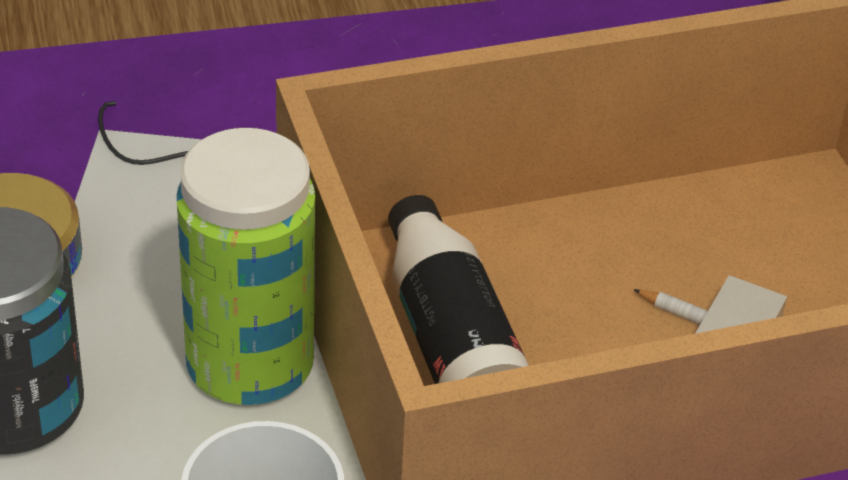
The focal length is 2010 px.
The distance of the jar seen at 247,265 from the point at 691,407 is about 0.24 m.
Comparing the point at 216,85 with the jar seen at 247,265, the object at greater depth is the point at 216,85.
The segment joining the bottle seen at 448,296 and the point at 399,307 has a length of 0.07 m.
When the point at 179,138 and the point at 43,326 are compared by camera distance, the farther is the point at 179,138.
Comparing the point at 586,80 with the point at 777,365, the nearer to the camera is the point at 777,365.
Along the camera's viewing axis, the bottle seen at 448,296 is 1.11 m out.
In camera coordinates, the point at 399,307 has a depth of 1.18 m.
